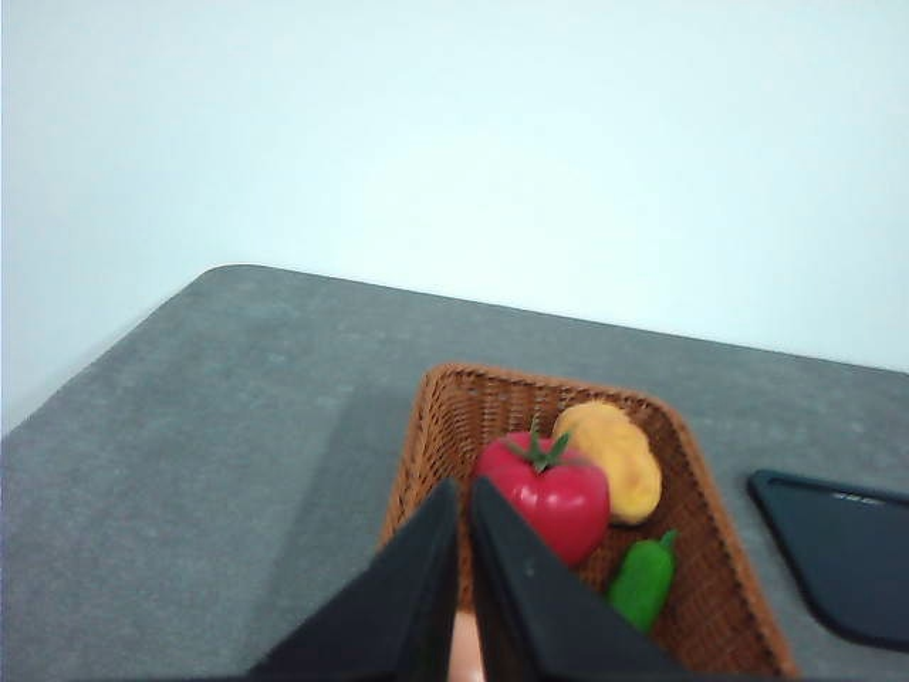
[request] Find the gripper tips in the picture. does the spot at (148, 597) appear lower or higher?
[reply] Lower
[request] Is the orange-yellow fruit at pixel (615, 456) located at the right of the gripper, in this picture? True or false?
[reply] True
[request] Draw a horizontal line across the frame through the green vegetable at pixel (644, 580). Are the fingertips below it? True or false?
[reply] False
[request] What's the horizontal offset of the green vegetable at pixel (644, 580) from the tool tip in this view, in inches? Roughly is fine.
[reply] 4 in right
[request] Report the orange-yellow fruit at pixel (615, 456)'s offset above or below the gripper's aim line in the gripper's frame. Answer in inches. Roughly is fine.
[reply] 6 in down
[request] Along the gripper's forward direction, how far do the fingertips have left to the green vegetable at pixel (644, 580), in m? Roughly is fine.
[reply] 0.18 m
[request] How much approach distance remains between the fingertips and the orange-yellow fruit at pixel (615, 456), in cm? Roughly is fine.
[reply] 26 cm
